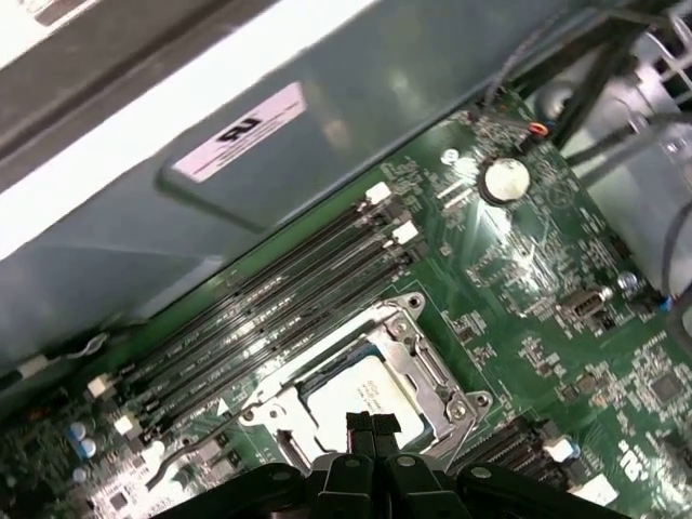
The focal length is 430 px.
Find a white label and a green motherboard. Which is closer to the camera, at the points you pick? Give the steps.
White label: pixel (241, 135), depth ≈ 9.1 cm
Green motherboard: pixel (542, 318), depth ≈ 19.9 cm
Compare the depths: 9.1 < 19.9
Closer: white label
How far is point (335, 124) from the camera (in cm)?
12.2
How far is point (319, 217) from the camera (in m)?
0.199
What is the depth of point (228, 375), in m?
0.199
